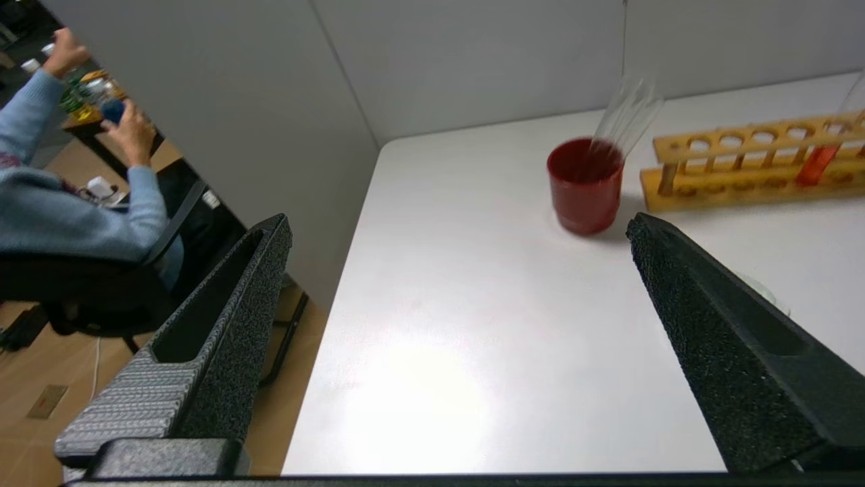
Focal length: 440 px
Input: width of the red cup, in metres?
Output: 0.072 m wide.
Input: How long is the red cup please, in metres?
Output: Maybe 0.111 m.
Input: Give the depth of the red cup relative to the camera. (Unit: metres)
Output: Around 0.518 m.
